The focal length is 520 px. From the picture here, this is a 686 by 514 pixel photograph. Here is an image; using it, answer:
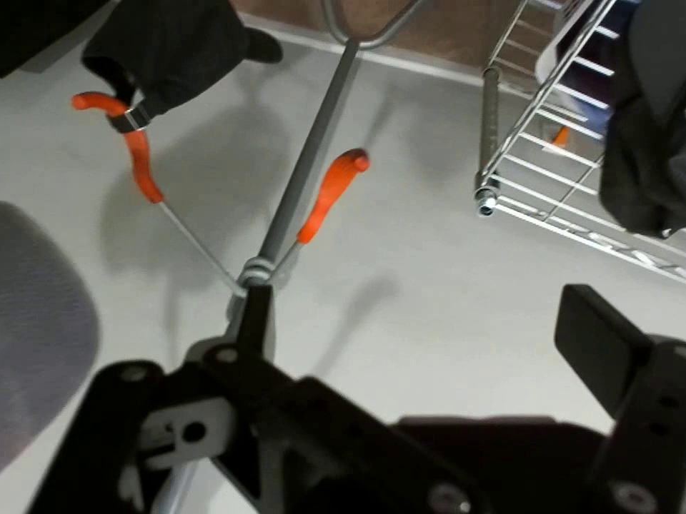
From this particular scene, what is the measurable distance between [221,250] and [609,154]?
62.5cm

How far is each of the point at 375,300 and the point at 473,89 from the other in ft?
2.683

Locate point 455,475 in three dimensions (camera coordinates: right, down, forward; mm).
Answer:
(16, 30, 73)

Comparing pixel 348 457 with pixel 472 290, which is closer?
pixel 348 457

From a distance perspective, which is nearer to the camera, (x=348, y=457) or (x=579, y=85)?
(x=348, y=457)

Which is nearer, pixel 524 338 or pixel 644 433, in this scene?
pixel 644 433

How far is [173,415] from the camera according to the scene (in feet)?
0.358

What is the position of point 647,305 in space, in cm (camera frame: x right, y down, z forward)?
(56.9, 9.2, 100.5)

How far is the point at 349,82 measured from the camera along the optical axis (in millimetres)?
1383

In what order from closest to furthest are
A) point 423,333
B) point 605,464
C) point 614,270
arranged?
point 605,464
point 423,333
point 614,270

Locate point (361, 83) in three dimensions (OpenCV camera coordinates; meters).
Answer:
(0.049, -0.458, 1.387)

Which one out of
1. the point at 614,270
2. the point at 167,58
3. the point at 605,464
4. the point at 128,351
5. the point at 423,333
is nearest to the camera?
the point at 605,464

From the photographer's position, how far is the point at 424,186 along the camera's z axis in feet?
3.738

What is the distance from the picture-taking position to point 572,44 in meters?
0.497

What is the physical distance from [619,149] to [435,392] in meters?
0.441

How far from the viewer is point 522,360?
88.6 centimetres

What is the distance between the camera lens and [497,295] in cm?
96.8

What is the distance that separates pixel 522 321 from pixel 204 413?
0.897 metres

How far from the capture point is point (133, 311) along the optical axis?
814mm

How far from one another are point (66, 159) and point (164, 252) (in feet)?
1.074

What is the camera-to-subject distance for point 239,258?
922 millimetres

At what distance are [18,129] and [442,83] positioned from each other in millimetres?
1045

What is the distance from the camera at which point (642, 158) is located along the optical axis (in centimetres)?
51.6
